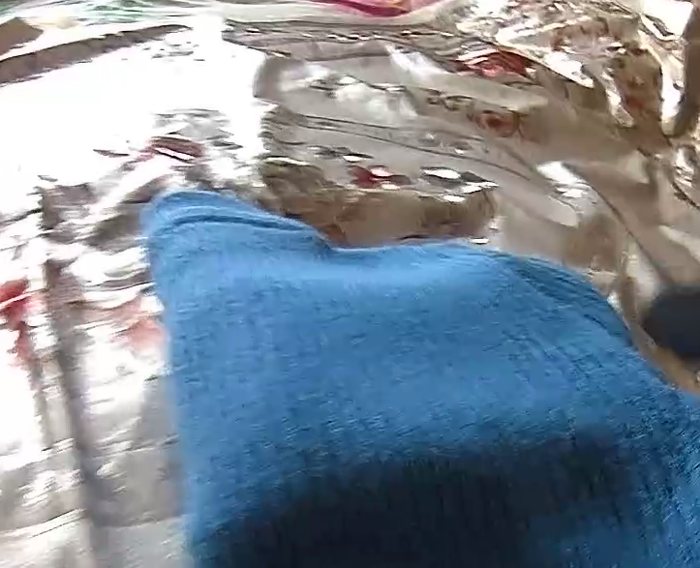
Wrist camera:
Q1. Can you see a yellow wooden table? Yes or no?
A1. No.

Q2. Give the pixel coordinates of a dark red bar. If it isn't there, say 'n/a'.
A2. n/a

Q3. Let me know the depth of the blue ribbed knit garment at [434, 426]. If it isn't there, say 'n/a'.
A3. 19.5 cm.

